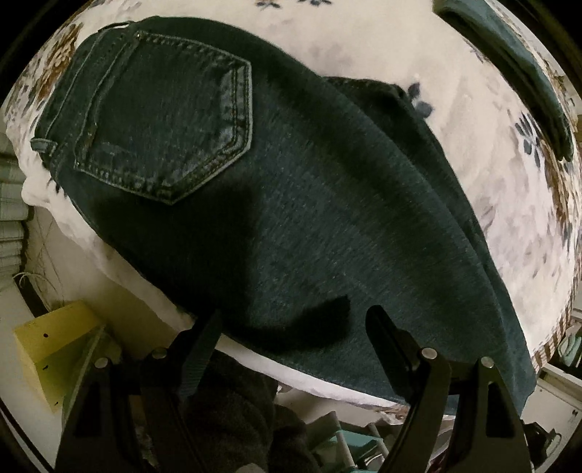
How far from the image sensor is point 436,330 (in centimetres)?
14.7

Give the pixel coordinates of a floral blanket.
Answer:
[490, 153]

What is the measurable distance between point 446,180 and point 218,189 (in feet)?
0.515

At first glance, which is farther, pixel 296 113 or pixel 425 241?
pixel 425 241

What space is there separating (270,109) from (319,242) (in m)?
0.081

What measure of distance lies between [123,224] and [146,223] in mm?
21

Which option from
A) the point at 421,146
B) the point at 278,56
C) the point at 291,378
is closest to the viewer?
the point at 278,56

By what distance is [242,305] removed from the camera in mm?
130

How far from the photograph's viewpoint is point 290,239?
12.4 cm

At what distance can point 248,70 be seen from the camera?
3.91 inches

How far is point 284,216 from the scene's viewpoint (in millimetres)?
121

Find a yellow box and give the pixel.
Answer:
[54,345]

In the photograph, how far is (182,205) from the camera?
118 millimetres

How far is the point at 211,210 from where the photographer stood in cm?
11.9

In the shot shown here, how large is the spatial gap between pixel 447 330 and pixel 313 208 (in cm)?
15.6

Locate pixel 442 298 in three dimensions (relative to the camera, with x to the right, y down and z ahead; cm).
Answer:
(11.4, 4.0, 14.2)

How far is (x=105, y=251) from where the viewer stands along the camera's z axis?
0.474 feet

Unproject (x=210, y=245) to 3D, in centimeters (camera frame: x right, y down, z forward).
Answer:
(-4.9, -0.1, 12.2)

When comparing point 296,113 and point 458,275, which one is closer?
point 296,113
